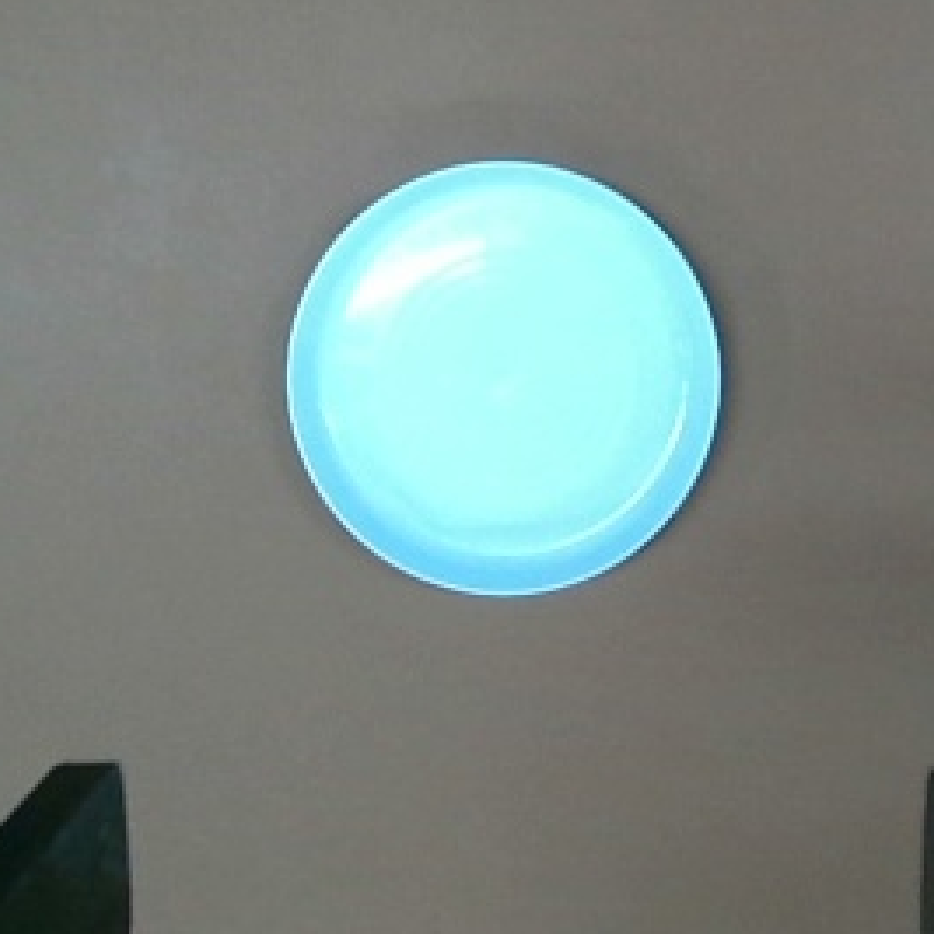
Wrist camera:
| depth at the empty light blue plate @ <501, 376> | 59.2 cm |
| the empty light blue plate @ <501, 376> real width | 18.6 cm |
